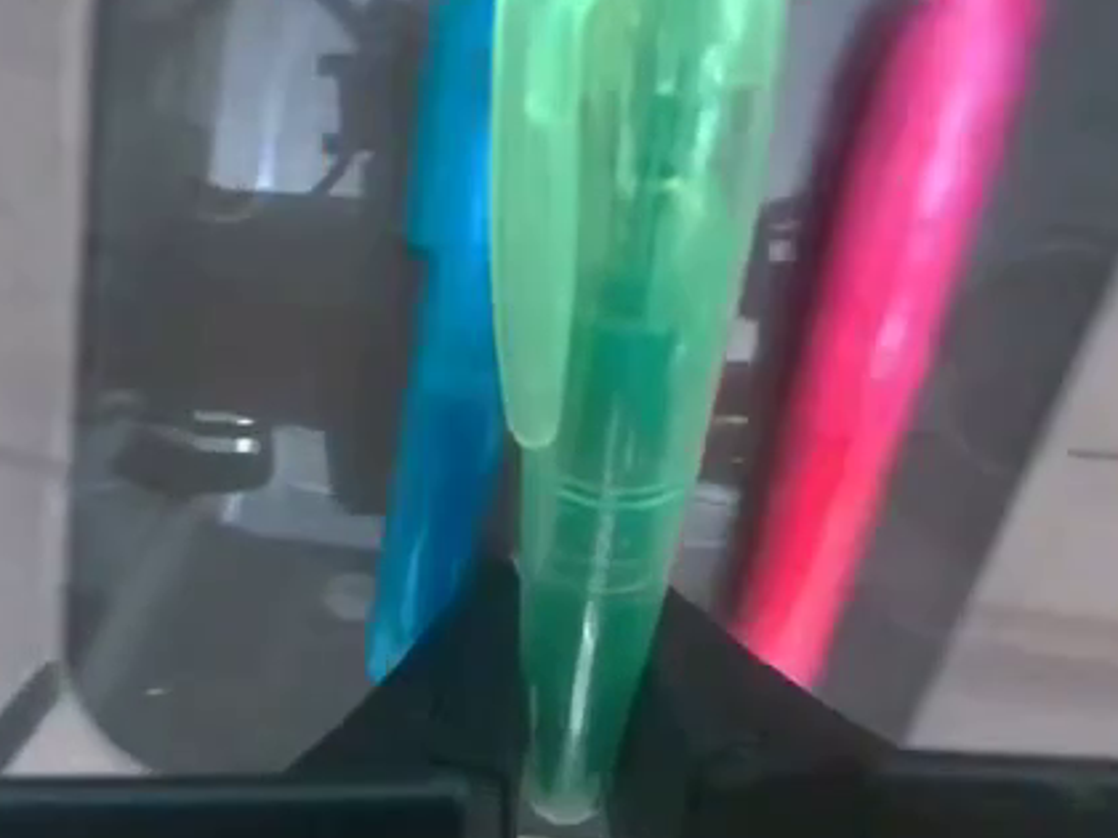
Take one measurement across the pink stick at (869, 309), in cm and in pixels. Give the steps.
True span: about 1.3 cm
Opposite edges: (824, 294), (935, 332)
Span in the image = sqrt((935 - 824)^2 + (332 - 294)^2) = 117 px
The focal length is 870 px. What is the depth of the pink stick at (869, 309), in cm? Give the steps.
Depth = focal length * true span / span in the image = 870 * 1.3 / 117 = 9.7 cm
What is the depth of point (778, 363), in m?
0.107
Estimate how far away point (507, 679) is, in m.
0.072
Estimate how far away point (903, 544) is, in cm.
11.5
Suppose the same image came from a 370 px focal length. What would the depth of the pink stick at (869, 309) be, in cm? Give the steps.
Depth = focal length * true span / span in the image = 370 * 1.3 / 117 = 4.1 cm
